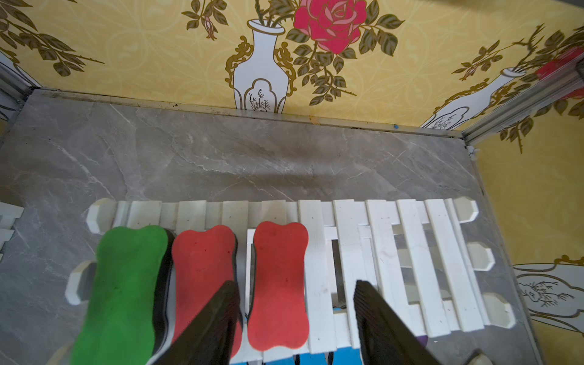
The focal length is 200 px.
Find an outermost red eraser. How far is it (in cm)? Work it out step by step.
Pixel: (278, 318)
Endpoints: (254, 286), (304, 286)
Size in the image = 304 - 254 = 50 px
Physical size ~ 3.2 cm
Distance = focal length * physical size / size in the image = 200 * 3.2 / 50 = 12.8 cm
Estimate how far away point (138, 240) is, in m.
0.125
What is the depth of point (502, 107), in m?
0.559
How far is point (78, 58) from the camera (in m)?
0.405
